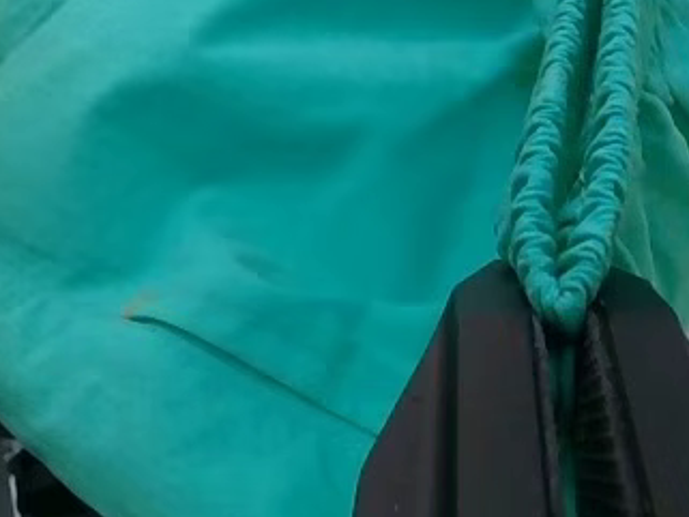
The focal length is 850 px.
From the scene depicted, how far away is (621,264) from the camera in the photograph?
0.090 metres

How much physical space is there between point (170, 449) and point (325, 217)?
0.059m

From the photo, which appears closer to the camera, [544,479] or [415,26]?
[544,479]

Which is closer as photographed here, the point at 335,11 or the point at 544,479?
the point at 544,479

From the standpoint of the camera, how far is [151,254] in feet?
0.636

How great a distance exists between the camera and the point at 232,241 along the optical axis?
19.1 cm

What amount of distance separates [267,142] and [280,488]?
0.077m

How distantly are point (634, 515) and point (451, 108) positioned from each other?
15.2 centimetres

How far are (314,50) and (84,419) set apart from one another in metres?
0.098

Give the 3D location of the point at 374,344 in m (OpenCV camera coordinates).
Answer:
(0.007, 0.018, 0.180)

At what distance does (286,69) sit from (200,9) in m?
0.025

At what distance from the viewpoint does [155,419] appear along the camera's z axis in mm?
175

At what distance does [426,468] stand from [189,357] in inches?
4.71

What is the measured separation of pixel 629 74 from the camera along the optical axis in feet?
0.327

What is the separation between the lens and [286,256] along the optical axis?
0.190 metres

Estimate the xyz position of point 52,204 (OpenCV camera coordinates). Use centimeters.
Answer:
(-6.4, -1.2, 19.6)

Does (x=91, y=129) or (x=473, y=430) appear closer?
(x=473, y=430)

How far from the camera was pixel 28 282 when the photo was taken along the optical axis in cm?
19.5

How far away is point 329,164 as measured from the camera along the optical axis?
0.198 meters

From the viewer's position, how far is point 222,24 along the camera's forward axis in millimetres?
202

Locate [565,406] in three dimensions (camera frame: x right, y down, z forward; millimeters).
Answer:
(21, 14, 78)
